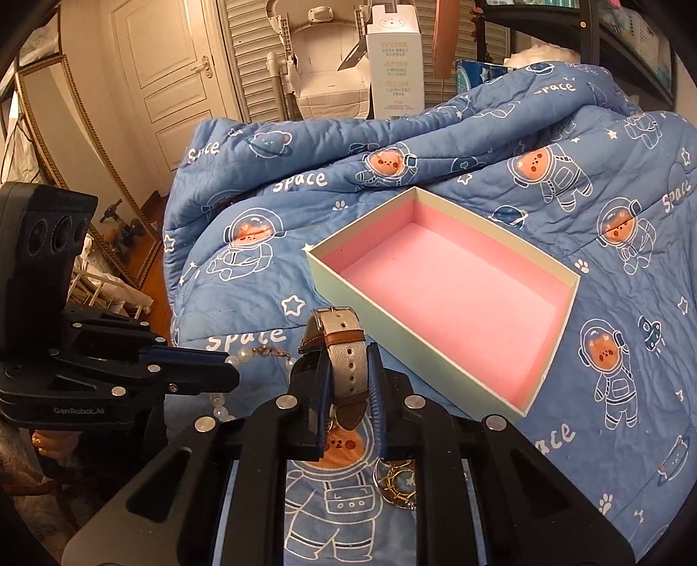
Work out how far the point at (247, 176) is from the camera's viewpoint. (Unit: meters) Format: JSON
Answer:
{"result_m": 0.321}
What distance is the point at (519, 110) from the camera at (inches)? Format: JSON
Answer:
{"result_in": 9.7}
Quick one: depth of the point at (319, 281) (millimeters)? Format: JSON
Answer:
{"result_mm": 232}
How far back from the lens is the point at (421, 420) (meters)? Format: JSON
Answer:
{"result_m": 0.071}
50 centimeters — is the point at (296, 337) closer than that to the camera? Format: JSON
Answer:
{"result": true}
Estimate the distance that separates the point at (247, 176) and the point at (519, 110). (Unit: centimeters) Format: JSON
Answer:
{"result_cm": 37.7}
